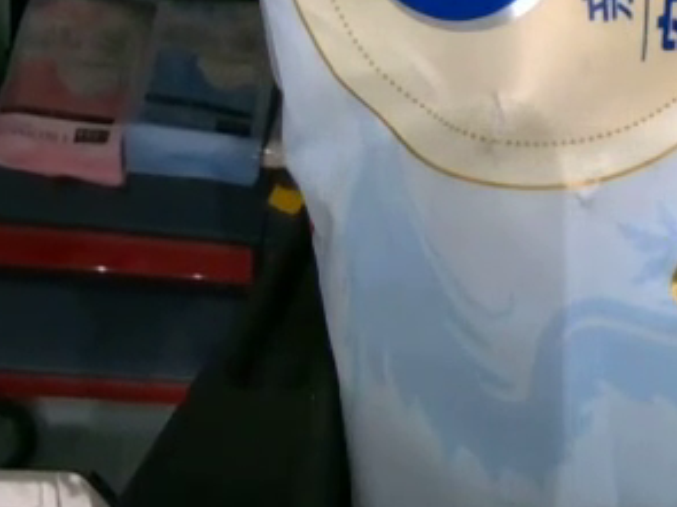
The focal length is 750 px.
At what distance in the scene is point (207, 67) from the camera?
0.739 meters

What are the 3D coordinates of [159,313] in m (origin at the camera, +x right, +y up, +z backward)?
(-0.242, -0.082, -1.121)

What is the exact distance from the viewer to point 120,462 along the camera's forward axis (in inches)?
44.73

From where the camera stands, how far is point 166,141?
715 mm

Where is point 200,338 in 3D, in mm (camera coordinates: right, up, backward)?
(-184, -117, -1109)

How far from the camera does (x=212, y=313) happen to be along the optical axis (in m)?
1.121

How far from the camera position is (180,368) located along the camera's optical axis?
1.101 meters

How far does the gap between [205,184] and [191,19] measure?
166 mm

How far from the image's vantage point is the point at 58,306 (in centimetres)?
112.0

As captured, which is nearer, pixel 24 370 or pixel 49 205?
pixel 49 205

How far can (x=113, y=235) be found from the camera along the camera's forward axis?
0.731m

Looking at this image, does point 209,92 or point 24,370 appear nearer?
point 209,92

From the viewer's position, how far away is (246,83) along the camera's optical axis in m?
0.736

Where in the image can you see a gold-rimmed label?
[547, 122]

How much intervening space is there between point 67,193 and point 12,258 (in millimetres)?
80

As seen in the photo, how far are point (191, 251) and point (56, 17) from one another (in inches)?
10.13

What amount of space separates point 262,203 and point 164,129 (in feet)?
0.360
